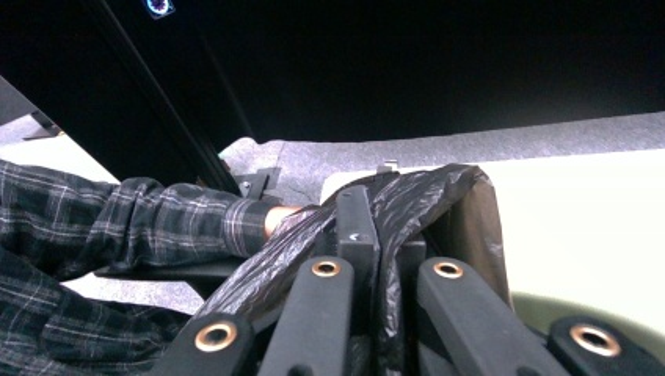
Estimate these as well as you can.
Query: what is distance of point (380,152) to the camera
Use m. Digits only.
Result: 1.50
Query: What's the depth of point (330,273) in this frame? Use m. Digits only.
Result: 0.07
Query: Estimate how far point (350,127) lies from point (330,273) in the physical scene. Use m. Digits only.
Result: 1.22
